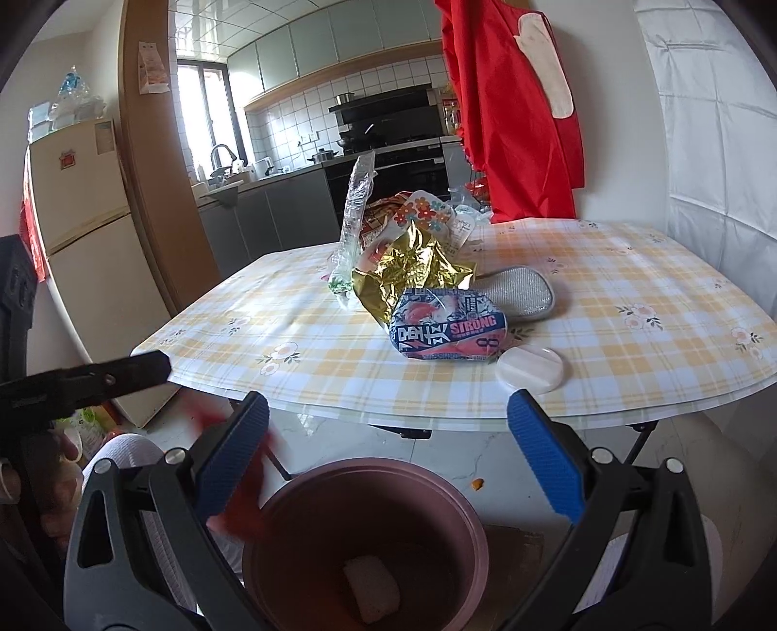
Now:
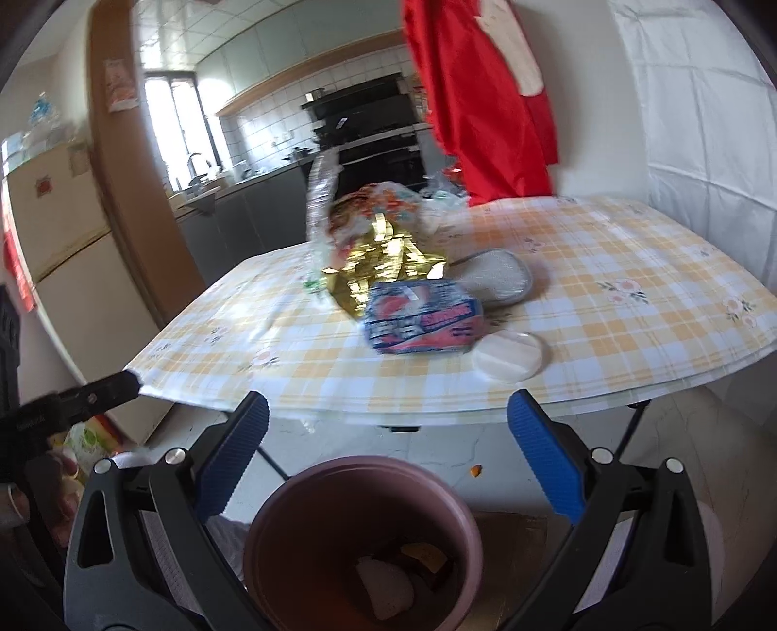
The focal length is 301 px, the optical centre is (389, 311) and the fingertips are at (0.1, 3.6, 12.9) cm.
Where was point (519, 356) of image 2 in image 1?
[541, 370]
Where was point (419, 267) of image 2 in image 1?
[448, 277]
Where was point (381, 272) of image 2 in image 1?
[412, 278]
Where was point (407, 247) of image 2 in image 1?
[437, 256]
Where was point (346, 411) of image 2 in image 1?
[368, 412]
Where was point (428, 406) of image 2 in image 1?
[452, 412]
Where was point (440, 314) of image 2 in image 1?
[467, 324]
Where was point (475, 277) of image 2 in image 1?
[501, 291]
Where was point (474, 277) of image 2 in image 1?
[500, 292]
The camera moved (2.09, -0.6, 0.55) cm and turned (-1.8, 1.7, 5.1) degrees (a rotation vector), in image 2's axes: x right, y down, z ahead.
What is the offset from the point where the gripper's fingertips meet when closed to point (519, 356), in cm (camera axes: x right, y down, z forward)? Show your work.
Match in image 1: (541, 370)
Lens distortion: too large to triangulate
Depth by eye: about 25.3 cm
Right of the camera: about 11.8 cm
Down from the camera: about 4.2 cm
Offset = (right, down, depth) - fingertips = (11.8, 4.2, 25.3) - (0.1, 3.6, 12.9) = (11.7, 0.6, 12.4) cm
Is that point where the fingertips would close? no
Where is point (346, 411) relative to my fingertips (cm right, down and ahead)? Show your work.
Match in image 1: (368, 412)
Lens distortion: too large to triangulate
Depth by eye: about 26.3 cm
Right of the camera: about -4.0 cm
Down from the camera: about 9.3 cm
Offset = (right, down, depth) - fingertips = (-4.0, 9.3, 26.3) - (0.1, 3.6, 12.9) = (-4.1, 5.7, 13.4) cm
Is that point where the fingertips would close? no
